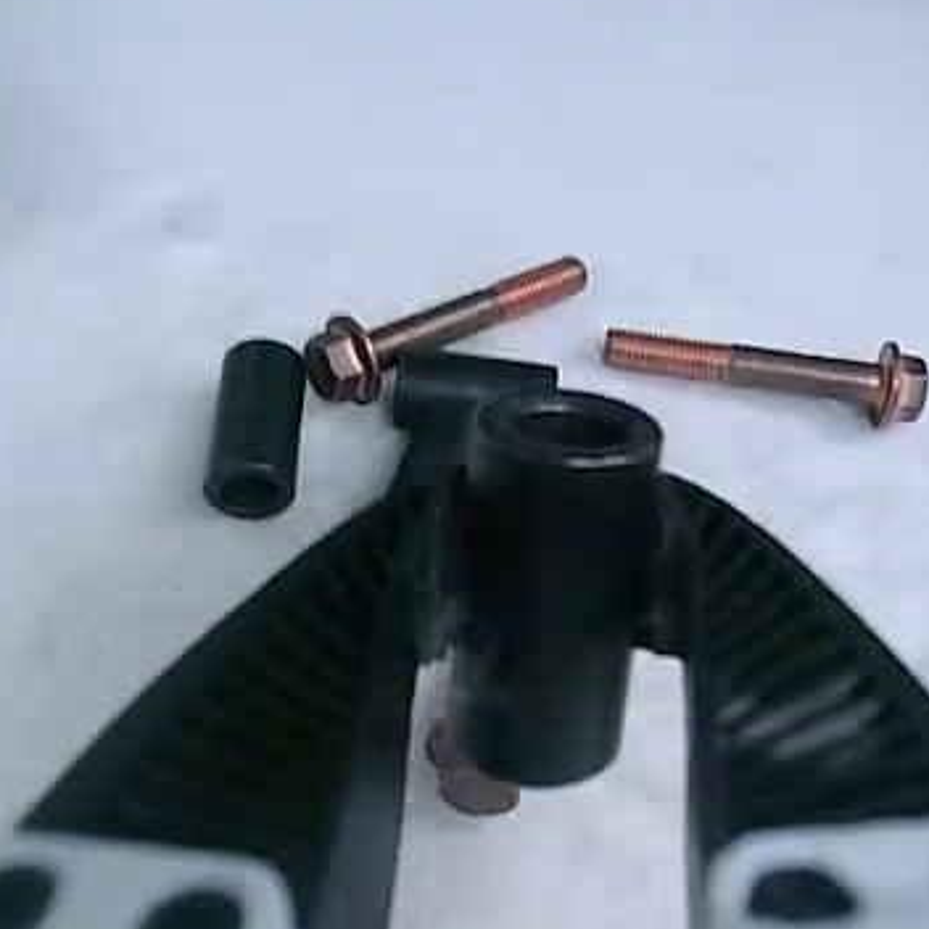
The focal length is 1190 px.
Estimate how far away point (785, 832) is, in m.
0.080
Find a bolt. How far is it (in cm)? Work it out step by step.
Location: (888, 384)
Opposite edges: (649, 373), (928, 387)
Size in pixels = sqrt((928 - 649)^2 + (387 - 373)^2) = 279 px
Real size ≈ 5.8 cm
Distance = focal length * real size / size in pixels = 1190 * 5.8 / 279 = 24.7 cm
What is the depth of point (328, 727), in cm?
9.2
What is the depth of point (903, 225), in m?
0.305
